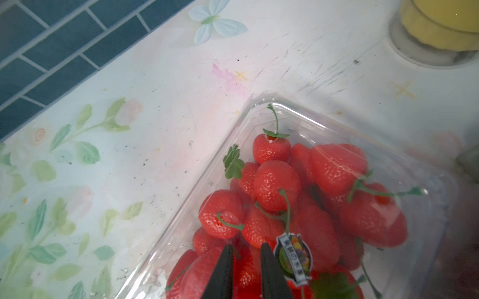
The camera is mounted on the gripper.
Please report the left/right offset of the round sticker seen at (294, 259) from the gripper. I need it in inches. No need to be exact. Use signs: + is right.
+1
